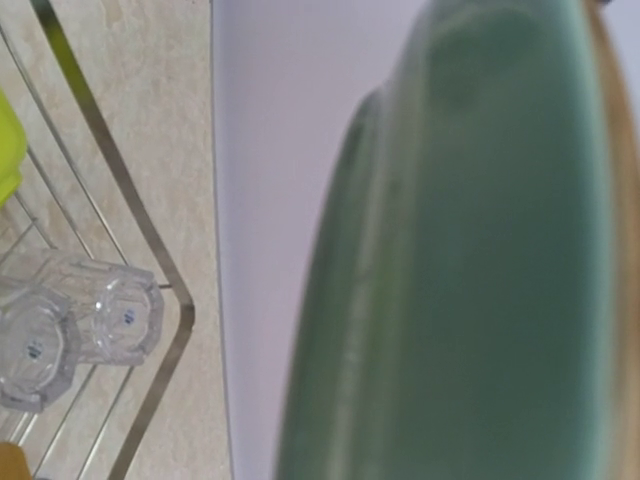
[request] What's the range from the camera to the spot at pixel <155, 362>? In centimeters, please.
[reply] 53.0 centimeters
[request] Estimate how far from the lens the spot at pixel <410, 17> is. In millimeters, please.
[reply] 577 millimeters
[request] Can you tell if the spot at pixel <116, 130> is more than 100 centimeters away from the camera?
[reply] No
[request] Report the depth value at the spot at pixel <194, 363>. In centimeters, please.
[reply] 61.0 centimeters
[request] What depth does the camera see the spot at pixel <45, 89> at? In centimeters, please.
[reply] 36.7 centimeters
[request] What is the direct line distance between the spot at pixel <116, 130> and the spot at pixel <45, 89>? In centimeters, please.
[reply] 9.4 centimeters
